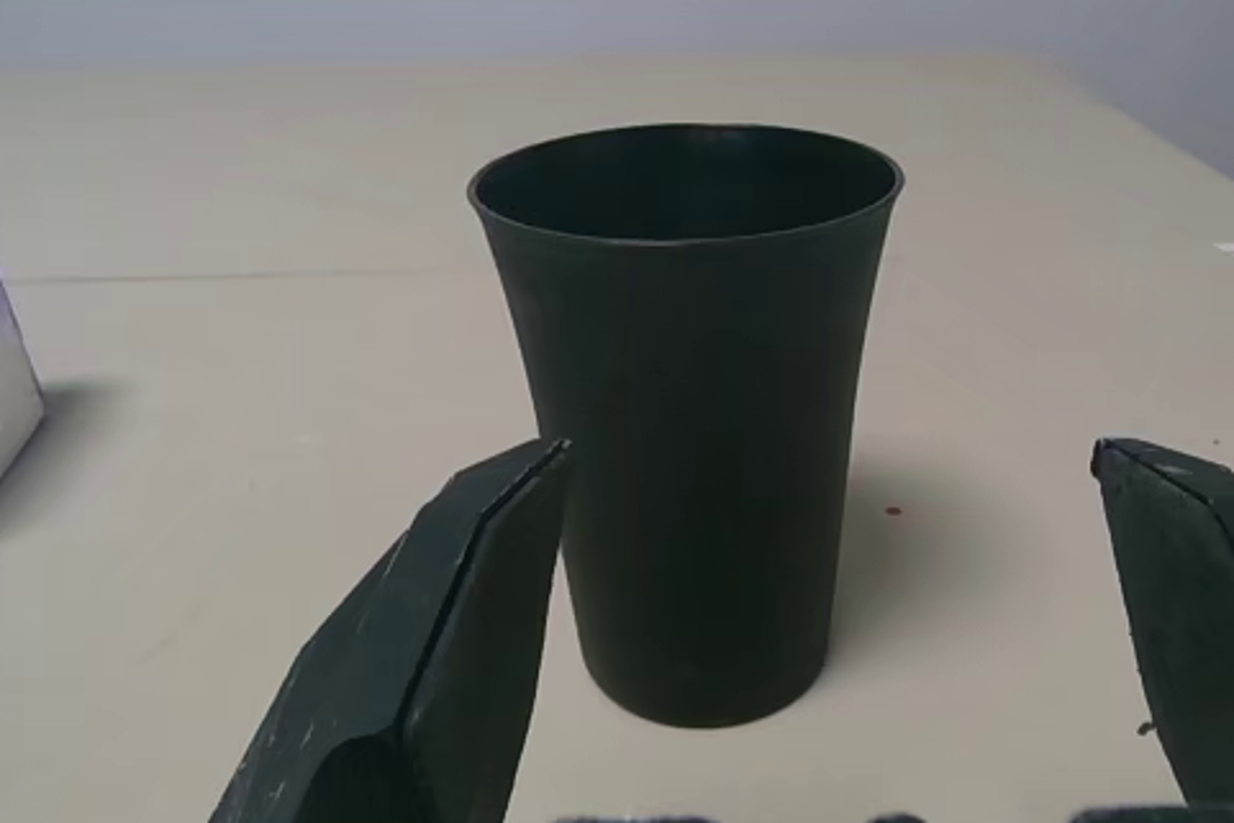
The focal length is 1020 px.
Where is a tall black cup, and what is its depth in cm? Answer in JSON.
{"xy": [686, 419], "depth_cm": 18.9}
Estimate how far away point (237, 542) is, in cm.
29.5
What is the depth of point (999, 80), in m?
0.95
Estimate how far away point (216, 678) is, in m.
0.24
